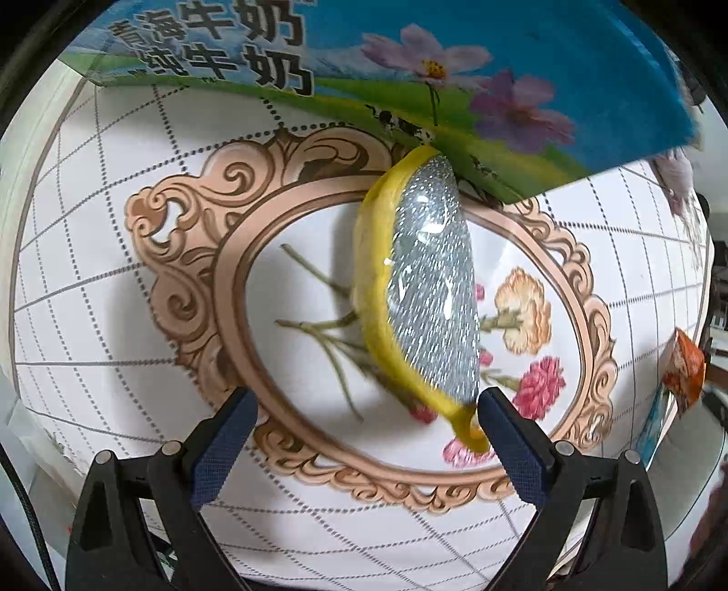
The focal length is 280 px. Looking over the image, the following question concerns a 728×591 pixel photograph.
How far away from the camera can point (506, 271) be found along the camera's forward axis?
0.435 ft

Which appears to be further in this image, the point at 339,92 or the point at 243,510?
the point at 243,510

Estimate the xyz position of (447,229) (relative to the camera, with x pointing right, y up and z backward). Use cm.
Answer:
(3.1, 3.0, -10.1)

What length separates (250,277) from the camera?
0.123m

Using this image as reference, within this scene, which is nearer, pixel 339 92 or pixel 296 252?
pixel 339 92

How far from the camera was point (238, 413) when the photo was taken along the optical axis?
9.0cm

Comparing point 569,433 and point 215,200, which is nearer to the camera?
point 215,200

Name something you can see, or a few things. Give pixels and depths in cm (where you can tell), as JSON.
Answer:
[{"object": "yellow-rimmed silver pouch", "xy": [423, 291], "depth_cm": 9.7}, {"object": "worktop", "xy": [114, 282]}]

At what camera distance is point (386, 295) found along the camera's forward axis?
93 mm

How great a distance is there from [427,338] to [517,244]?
82 millimetres

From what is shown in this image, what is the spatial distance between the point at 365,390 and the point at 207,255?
104 millimetres

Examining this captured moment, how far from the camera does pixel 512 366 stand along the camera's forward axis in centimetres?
14.0

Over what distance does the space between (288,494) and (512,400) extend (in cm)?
14.9

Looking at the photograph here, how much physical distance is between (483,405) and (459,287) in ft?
0.160

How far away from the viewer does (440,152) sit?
0.341 ft

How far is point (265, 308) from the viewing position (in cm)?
12.6

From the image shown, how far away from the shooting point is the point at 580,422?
15.4 cm

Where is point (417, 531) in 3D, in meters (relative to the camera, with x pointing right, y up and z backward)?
(0.037, -0.164, -0.154)
